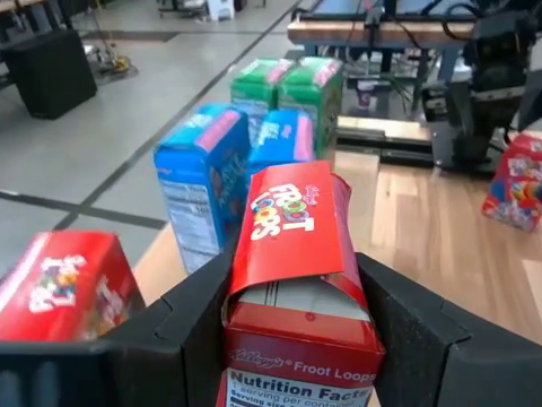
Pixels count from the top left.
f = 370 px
Point (9,321) has a depth from the camera of 13.3 centimeters.
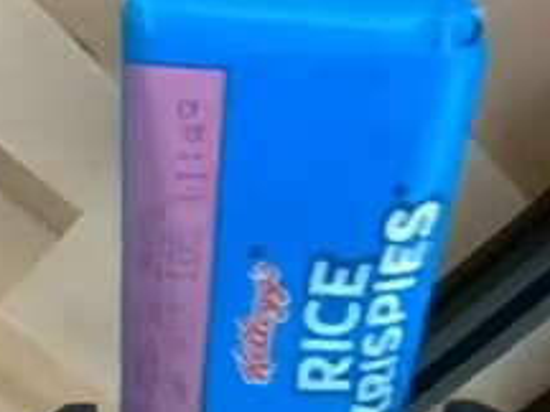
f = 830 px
Point (406,118) has a depth from the camera of 9.6 centimeters.
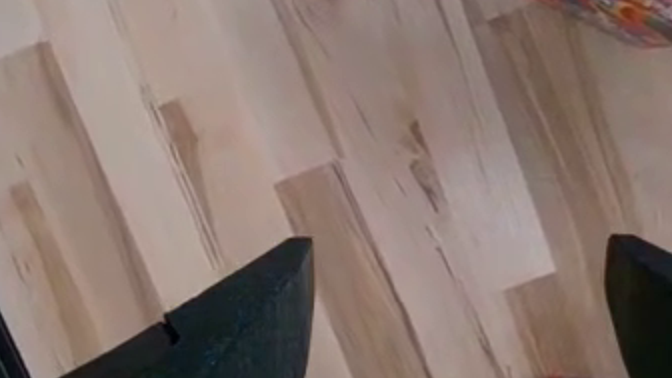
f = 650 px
Point (565,125) has a depth from the camera of 34.1 centimeters.
